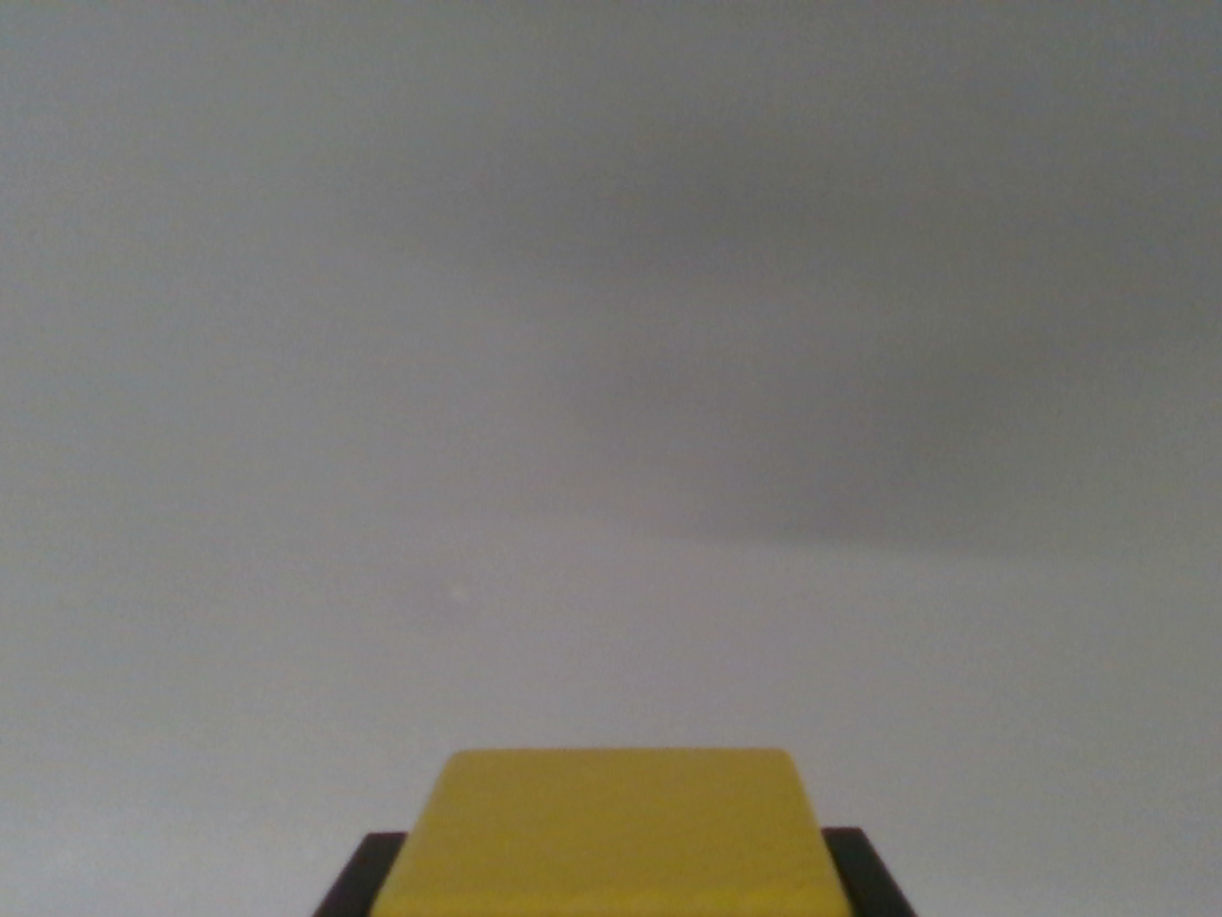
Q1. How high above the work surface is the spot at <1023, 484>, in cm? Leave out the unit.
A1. 0.0

